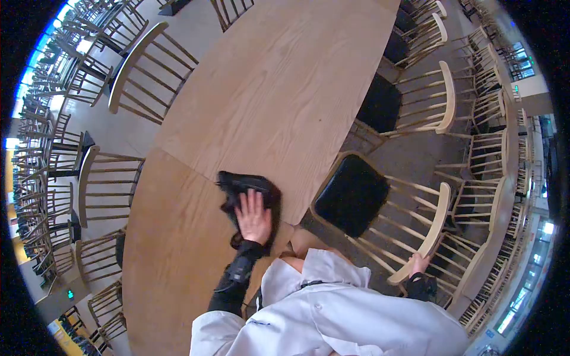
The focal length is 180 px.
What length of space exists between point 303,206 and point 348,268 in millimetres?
242

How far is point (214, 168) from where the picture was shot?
56.0 cm

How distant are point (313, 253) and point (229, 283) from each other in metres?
0.289

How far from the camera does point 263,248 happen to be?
546 mm

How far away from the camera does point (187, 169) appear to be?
0.550 metres

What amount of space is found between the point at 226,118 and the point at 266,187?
26.3 centimetres

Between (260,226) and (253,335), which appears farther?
(260,226)

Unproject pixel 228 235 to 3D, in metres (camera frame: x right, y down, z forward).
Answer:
(-0.182, 0.183, 0.554)

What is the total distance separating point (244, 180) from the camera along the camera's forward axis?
1.837ft

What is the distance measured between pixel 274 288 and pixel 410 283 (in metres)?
0.461

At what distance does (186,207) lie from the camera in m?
0.557

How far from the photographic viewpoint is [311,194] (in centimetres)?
56.6

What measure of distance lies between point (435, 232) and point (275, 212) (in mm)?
635

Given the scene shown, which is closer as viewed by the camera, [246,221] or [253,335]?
[253,335]

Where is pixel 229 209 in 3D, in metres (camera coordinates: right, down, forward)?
(-0.172, 0.095, 0.555)

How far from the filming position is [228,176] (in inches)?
22.13

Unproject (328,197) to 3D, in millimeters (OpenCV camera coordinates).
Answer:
(223, 93, 904)

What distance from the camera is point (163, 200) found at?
0.546 meters

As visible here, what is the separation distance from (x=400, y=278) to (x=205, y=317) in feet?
2.041

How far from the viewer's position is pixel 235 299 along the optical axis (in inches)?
14.06
